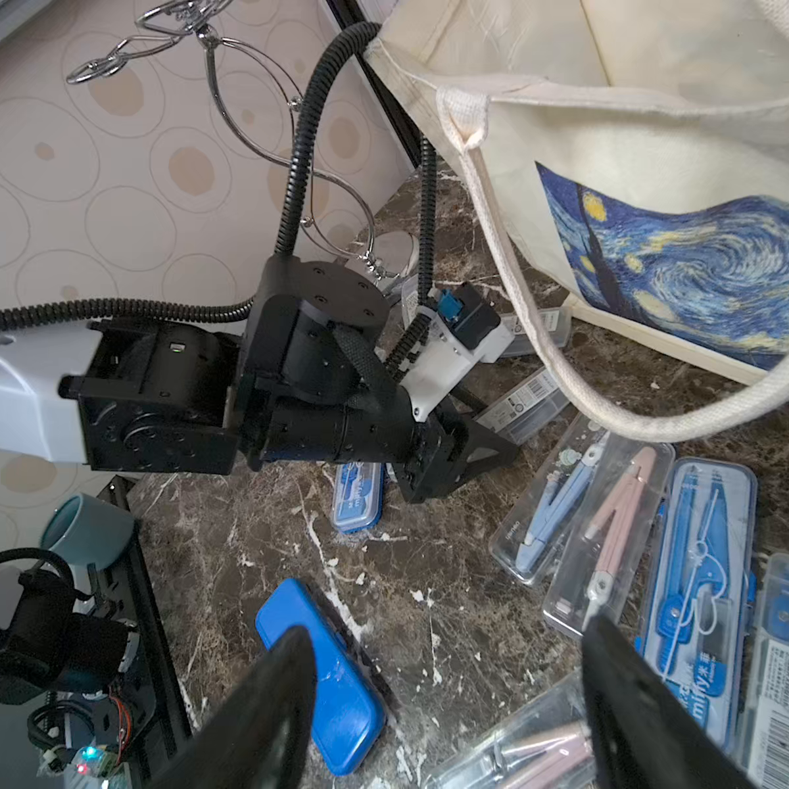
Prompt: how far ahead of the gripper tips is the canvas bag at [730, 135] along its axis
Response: 11.4 cm.

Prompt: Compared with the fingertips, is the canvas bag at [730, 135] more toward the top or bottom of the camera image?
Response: Top.

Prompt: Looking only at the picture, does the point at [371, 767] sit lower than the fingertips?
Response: Yes.

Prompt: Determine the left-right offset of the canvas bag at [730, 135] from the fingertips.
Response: Right by 9.9 cm.

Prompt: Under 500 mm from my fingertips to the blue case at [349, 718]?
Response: Yes.

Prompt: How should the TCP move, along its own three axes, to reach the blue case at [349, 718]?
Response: Left by 7.1 cm / down by 25.0 cm / forward by 12.3 cm.

